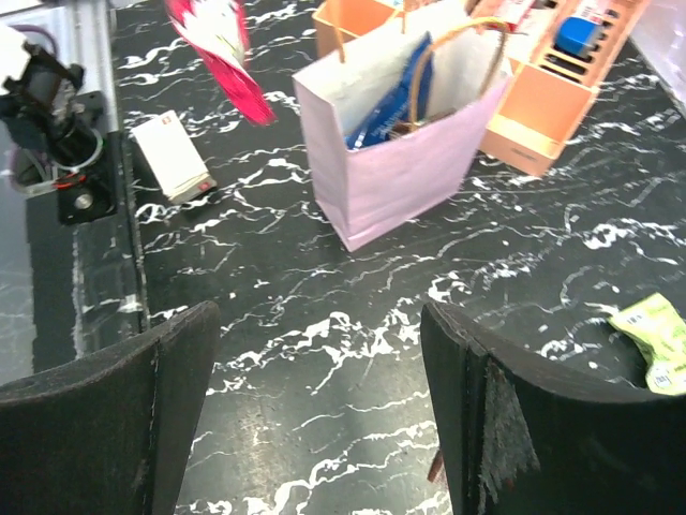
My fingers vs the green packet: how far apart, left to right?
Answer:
right 32.7 cm
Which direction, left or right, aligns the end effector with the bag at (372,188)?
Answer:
right
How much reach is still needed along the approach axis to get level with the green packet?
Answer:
13.4 cm
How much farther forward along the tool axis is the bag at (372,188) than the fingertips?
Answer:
19.3 cm
